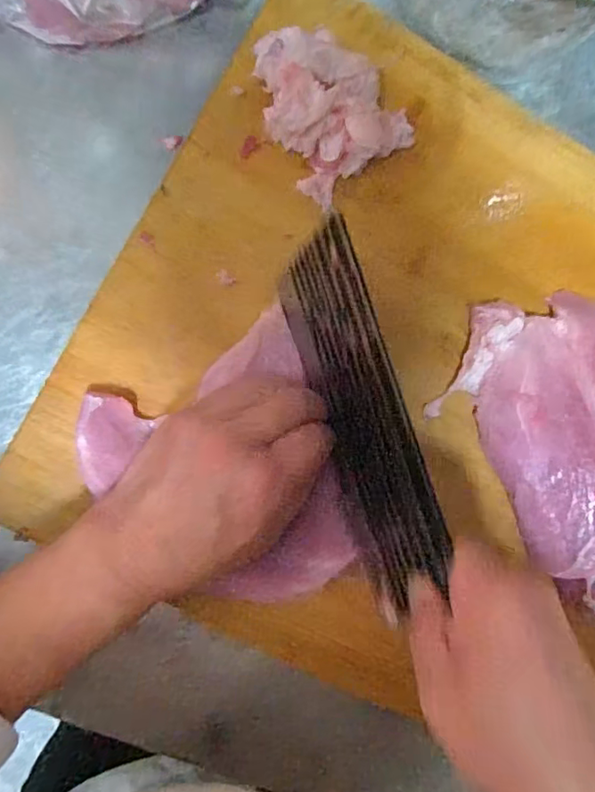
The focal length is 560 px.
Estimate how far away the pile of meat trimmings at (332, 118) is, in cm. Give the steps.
Edge pixels: (271, 31), (361, 171)
Actual size ≈ 9.3 cm
Size in the image = √((361 - 271)² + (171 - 31)²) = 166 px
Depth = focal length × actual size / size in the image = 560 × 9.3 / 166 = 31.4 cm
